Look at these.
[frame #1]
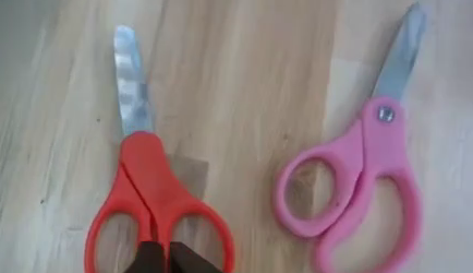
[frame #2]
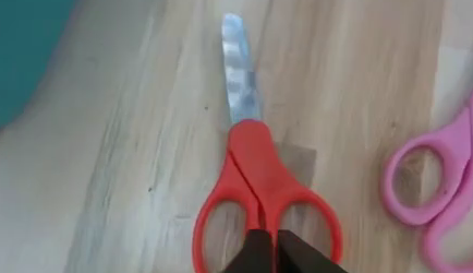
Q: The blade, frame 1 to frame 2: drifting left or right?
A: Right
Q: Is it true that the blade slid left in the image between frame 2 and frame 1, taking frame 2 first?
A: Yes
